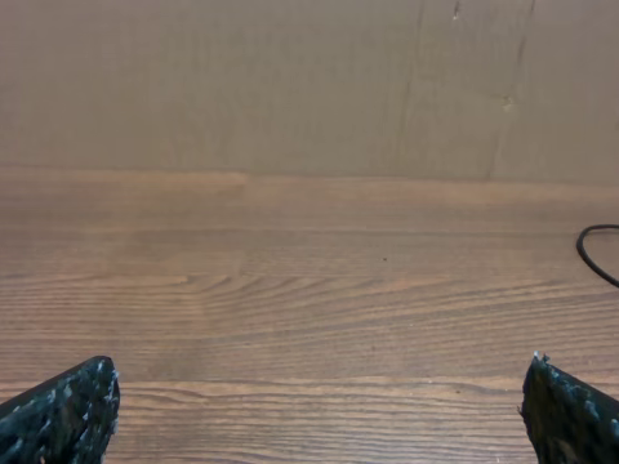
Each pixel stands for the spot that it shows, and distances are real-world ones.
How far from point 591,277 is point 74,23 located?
26.14 inches

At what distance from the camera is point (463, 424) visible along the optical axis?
0.27 meters

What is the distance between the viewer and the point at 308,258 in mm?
432

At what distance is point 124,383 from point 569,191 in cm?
62.6

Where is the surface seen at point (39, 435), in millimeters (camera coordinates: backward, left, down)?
(-72, 46, 34)

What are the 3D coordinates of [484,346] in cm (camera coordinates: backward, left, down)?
(-33.3, -14.2, 9.3)

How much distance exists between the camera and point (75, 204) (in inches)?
20.34

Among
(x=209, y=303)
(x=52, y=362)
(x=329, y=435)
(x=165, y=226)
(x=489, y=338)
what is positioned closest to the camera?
(x=329, y=435)

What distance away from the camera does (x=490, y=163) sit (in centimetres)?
62.0

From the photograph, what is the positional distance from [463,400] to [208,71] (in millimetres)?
485

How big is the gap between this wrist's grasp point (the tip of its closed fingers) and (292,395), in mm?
210

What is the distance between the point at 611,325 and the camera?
0.36 meters

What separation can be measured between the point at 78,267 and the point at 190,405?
0.677ft

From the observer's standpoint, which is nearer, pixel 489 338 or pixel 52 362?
pixel 52 362

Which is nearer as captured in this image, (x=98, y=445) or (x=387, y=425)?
(x=98, y=445)

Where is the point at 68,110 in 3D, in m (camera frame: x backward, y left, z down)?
(-0.573, 0.323, -0.164)

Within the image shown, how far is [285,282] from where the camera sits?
39.7 cm

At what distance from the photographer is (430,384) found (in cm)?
29.9

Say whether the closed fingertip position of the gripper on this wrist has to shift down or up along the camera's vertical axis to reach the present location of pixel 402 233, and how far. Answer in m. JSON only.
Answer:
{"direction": "up", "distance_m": 0.032}

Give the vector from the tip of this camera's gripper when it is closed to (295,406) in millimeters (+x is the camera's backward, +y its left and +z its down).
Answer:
(-186, 12, 84)

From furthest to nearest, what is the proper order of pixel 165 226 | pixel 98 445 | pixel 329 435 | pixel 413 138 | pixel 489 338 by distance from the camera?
pixel 413 138 → pixel 165 226 → pixel 489 338 → pixel 329 435 → pixel 98 445

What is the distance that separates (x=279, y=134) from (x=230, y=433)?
0.42 metres

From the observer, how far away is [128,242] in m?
0.45

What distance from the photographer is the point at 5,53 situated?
0.54 meters

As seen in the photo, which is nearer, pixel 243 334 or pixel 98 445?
pixel 98 445

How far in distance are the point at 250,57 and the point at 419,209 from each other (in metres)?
0.29

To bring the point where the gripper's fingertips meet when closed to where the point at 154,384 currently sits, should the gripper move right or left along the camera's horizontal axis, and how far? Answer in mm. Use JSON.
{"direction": "left", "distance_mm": 111}
